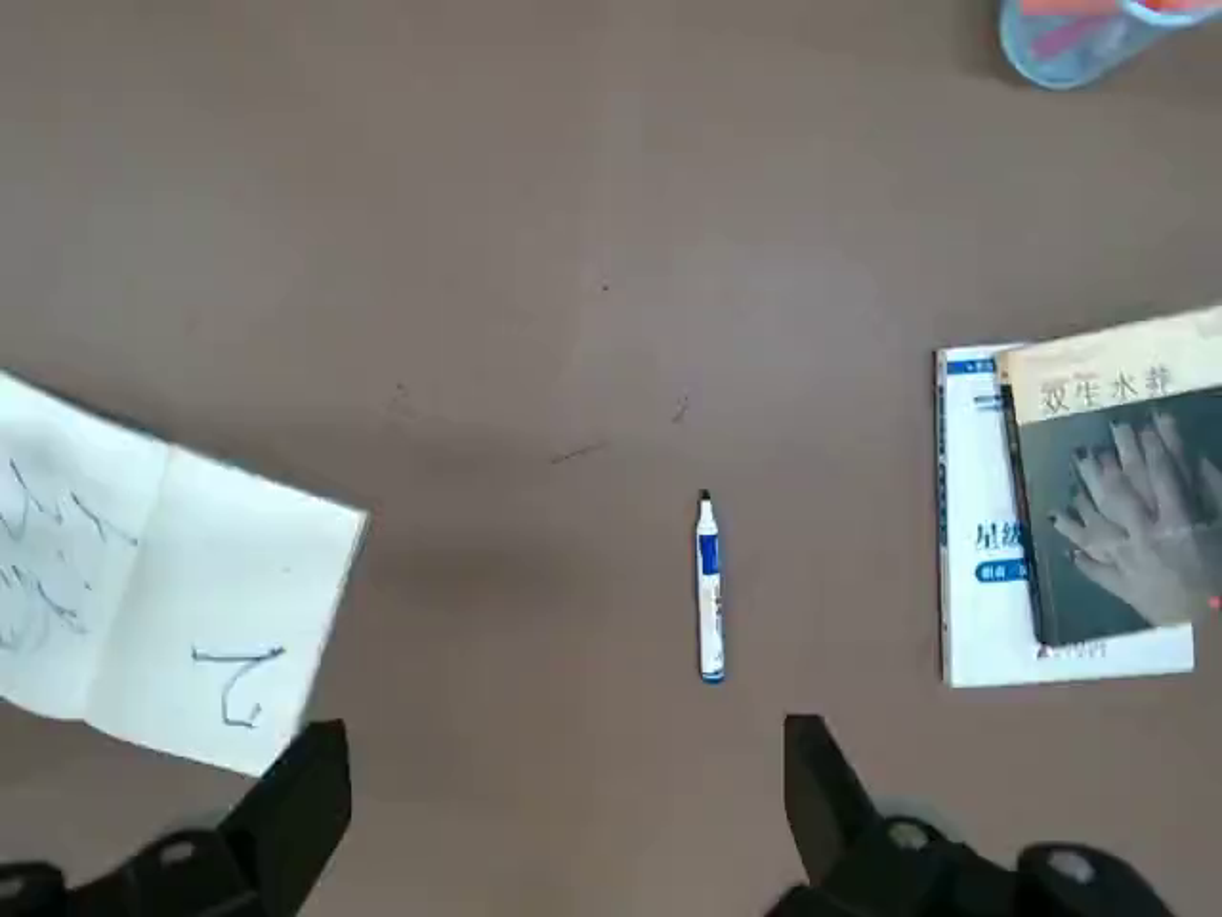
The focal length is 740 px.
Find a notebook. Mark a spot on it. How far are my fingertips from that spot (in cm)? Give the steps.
Where the fingertips would meet: pixel (572, 721), depth ≈ 15.6 cm
Notebook: pixel (172, 581), depth ≈ 50.8 cm
Ahead = object depth - fingertip depth = 50.8 - 15.6 = 35.2 cm
Right of the fingertips ≈ -29.7 cm
Down from the fingertips ≈ 2.8 cm
Straight-line distance = sqrt(ahead^2 + right^2 + down^2) = sqrt(35.2^2 + (-29.7)^2 + 2.8^2) = 46.1 cm
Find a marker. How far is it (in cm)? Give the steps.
Location: (707, 526)
Edge pixels: (706, 489), (713, 682)
Apparent span = sqrt((713 - 706)^2 + (682 - 489)^2) = 193 px
Actual span ≈ 13.7 cm
Distance from the camera = focal length * actual span / apparent span = 740 * 13.7 / 193 = 52.5 cm
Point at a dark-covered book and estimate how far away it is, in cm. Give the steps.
Location: (1114, 411)
Edge pixels: (1109, 330), (1148, 627)
Apparent span = sqrt((1148 - 1109)^2 + (627 - 330)^2) = 300 px
Actual span ≈ 20.5 cm
Distance from the camera = focal length * actual span / apparent span = 740 * 20.5 / 300 = 50.6 cm
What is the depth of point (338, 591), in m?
0.52
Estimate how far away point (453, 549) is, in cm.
51.9
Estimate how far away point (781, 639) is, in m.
0.53
